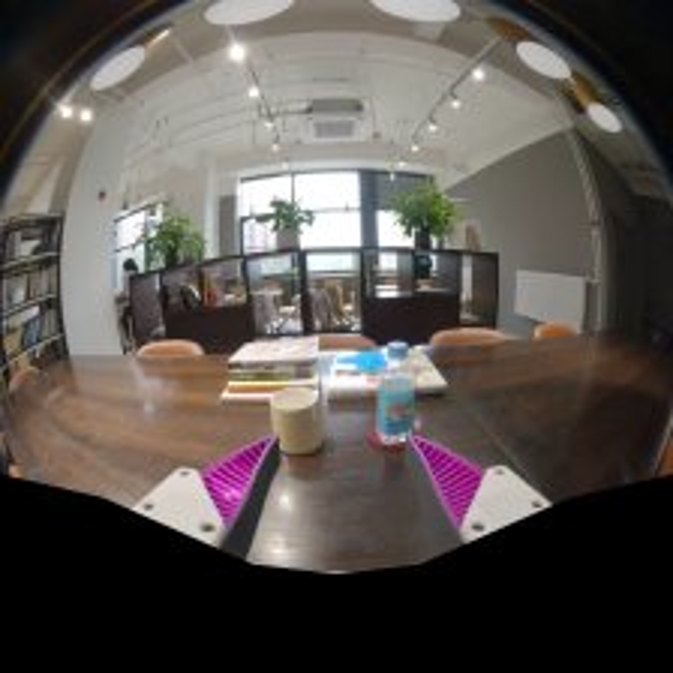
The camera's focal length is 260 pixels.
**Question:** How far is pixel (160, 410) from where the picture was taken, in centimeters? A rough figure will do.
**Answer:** 53

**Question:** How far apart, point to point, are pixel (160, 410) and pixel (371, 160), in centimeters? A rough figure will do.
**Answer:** 634

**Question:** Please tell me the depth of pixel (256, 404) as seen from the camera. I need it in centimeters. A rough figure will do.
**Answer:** 58

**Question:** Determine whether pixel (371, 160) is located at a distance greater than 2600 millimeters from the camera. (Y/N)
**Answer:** Y

